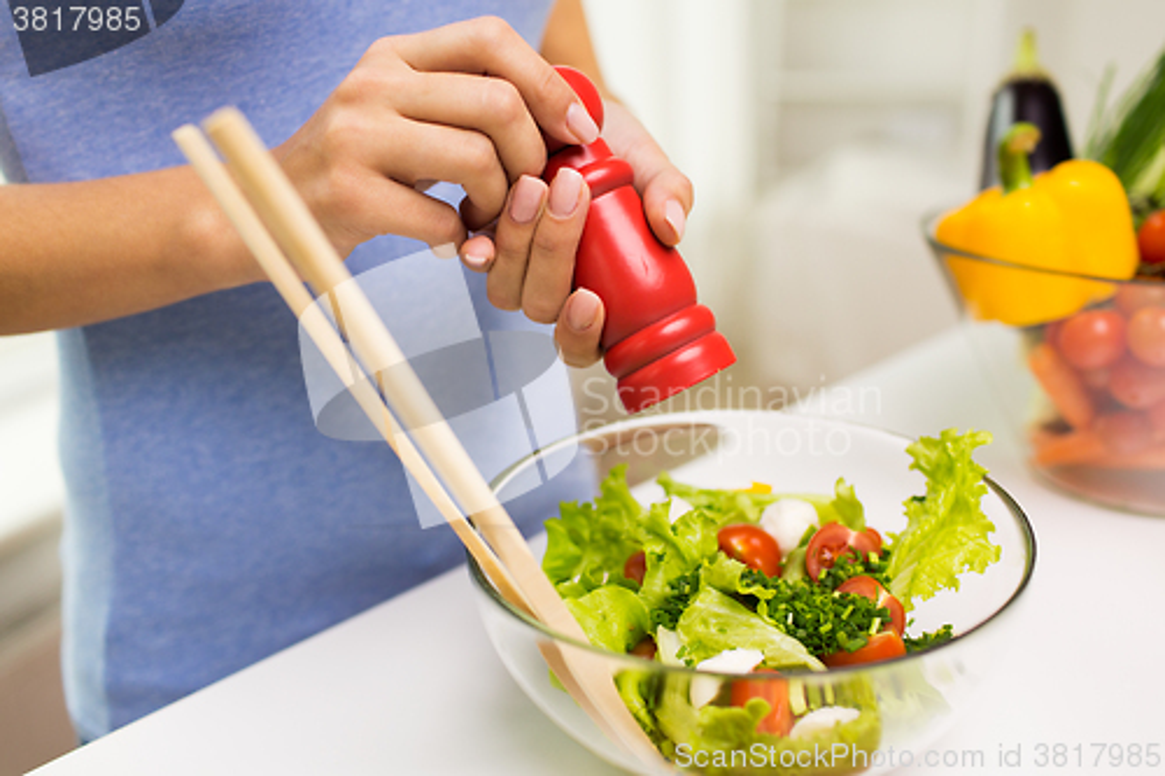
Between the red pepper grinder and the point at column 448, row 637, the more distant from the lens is the point at column 448, row 637.
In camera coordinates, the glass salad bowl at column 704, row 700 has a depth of 42.7 cm.
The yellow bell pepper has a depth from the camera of 69.9 cm.
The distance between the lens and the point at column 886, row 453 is 58.9 cm.
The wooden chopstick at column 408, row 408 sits 41.1 cm from the camera.
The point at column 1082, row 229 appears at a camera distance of 70.5 cm.
